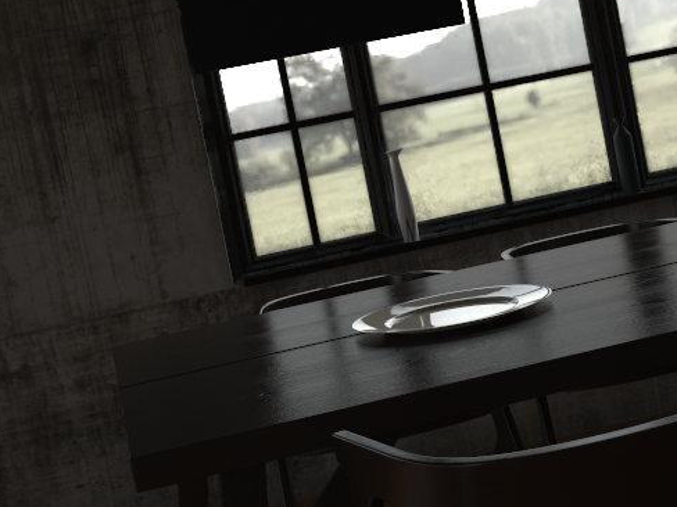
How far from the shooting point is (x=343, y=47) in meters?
5.36

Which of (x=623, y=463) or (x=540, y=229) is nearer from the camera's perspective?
(x=623, y=463)

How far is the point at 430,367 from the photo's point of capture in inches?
105

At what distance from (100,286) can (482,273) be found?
1.86m

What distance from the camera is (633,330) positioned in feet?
8.72

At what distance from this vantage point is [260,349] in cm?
332

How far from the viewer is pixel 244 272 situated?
5.30 metres

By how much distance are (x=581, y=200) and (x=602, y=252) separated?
68.0 inches

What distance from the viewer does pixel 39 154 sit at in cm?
503

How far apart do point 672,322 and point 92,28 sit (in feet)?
10.3

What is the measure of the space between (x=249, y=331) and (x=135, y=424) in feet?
3.41

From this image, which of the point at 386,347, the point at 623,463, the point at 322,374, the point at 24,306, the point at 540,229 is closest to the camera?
the point at 623,463

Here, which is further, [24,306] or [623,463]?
[24,306]

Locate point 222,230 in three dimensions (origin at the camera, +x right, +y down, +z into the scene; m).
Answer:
(-0.50, -0.10, 5.31)

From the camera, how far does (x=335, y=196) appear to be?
5.40 metres

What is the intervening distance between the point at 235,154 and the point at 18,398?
137cm

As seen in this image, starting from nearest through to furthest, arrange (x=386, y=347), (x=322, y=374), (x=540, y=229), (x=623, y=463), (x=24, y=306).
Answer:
1. (x=623, y=463)
2. (x=322, y=374)
3. (x=386, y=347)
4. (x=24, y=306)
5. (x=540, y=229)

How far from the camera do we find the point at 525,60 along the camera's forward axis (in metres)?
5.54

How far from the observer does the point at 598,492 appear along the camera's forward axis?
6.45 ft

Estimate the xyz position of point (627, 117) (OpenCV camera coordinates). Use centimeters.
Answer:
(131, -62, 561)

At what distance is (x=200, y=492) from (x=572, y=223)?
7.70ft

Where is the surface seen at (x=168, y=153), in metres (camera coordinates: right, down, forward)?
(-0.72, -0.42, 5.14)

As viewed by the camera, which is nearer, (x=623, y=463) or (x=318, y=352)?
(x=623, y=463)
